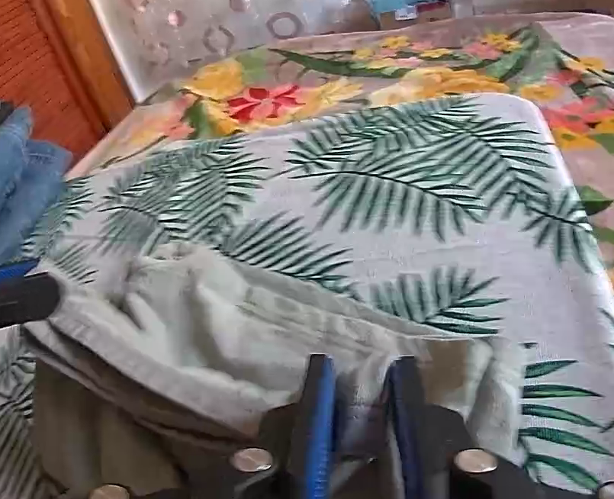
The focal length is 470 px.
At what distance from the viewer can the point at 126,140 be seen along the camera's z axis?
1153 millimetres

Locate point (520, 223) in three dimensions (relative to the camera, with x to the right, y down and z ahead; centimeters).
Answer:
(11.8, -1.5, 24.2)

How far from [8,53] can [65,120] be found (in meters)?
0.279

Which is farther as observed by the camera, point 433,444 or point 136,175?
point 136,175

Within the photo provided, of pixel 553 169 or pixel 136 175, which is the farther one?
pixel 136 175

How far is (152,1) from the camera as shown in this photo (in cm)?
193.6

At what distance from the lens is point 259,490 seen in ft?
0.234

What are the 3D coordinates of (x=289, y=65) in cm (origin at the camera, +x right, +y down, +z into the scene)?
(-5.8, -52.2, 126.9)

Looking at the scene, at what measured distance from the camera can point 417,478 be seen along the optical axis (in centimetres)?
7.2

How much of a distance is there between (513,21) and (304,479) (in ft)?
4.545

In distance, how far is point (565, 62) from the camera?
0.884 m

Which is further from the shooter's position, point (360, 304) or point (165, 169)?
point (165, 169)

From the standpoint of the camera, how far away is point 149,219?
0.377 metres

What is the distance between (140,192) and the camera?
0.418 metres

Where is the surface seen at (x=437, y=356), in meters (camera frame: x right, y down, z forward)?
(0.052, 0.043, 0.181)

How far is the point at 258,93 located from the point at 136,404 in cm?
115.8

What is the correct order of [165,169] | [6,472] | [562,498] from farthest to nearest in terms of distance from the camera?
1. [165,169]
2. [6,472]
3. [562,498]

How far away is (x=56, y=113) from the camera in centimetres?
117.4

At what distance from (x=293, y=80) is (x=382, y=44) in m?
0.273

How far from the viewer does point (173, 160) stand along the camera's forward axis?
445mm

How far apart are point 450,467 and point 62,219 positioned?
1.544 feet

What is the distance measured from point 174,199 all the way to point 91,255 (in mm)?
85

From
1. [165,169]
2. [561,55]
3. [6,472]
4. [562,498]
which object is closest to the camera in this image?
[562,498]
